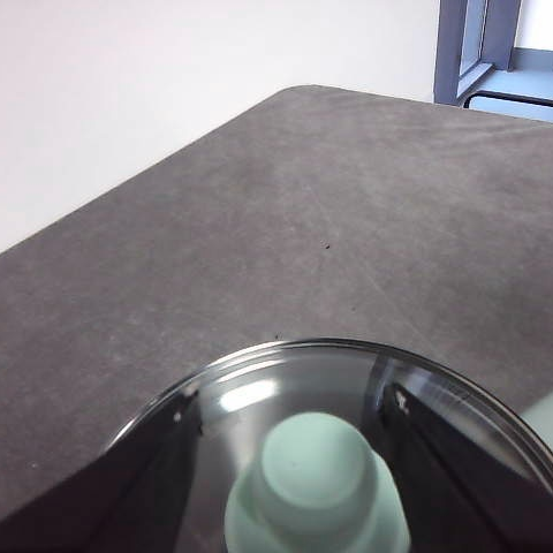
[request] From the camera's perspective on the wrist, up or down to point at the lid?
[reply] Down.
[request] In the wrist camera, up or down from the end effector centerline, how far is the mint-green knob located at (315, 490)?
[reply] 20 mm down.
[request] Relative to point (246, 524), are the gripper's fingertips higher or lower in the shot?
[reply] Higher.
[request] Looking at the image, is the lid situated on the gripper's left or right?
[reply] Left.
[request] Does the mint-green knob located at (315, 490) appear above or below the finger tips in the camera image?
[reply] Below.
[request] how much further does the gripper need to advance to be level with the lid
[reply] 74 mm.
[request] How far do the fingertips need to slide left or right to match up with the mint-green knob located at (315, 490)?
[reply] 4 mm to the right.
